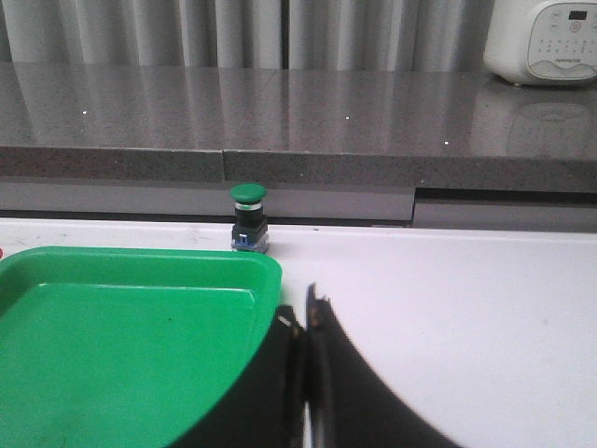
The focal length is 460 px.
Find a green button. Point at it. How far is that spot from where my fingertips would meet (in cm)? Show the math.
Where the fingertips would meet: at (307, 339), depth ~ 11.7 cm
Green button: at (249, 217), depth ~ 46.6 cm
Ahead = object depth - fingertip depth = 46.6 - 11.7 = 34.9 cm
Right of the fingertips ~ -5.0 cm
Down from the fingertips ~ -2.8 cm
Distance = sqrt(ahead**2 + right**2 + down**2) = sqrt(34.9**2 + (-5.0)**2 + (-2.8)**2) = 35.4 cm
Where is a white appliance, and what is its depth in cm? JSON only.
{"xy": [547, 36], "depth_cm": 77.6}
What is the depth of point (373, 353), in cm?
36.5
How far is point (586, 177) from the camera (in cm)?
51.2
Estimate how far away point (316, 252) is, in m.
0.504
